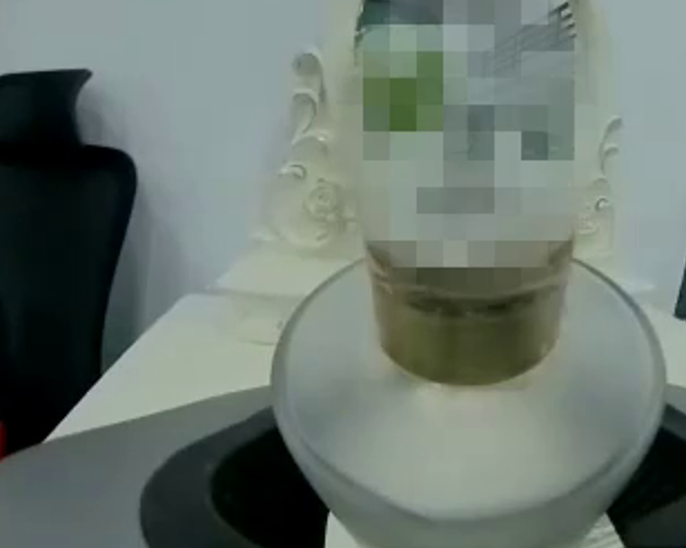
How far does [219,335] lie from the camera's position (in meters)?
0.51

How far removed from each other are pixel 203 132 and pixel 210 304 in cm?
30.2

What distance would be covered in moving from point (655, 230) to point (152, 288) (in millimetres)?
1106

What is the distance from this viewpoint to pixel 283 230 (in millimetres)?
547

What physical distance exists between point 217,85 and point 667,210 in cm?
101.4

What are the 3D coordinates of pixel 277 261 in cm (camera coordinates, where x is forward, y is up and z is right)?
(53.6, 1.8, -10.0)

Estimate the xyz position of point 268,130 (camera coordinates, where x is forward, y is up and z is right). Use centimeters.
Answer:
(59.2, 25.1, -14.4)

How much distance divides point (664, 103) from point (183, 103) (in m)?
1.02

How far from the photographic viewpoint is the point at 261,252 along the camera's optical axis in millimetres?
558

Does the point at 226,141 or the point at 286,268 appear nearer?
the point at 286,268

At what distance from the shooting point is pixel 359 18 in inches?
17.29

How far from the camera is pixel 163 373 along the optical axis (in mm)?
413

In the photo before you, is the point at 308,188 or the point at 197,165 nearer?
the point at 308,188

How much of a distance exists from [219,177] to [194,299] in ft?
0.72

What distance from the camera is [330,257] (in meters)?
0.56

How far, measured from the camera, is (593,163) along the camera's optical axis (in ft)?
1.60

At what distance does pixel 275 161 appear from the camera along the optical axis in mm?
607

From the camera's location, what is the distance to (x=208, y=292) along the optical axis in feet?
2.25

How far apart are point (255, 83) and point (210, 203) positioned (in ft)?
0.76

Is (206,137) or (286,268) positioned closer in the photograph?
(286,268)

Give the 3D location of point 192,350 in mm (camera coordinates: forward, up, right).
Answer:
(463, -103, -200)
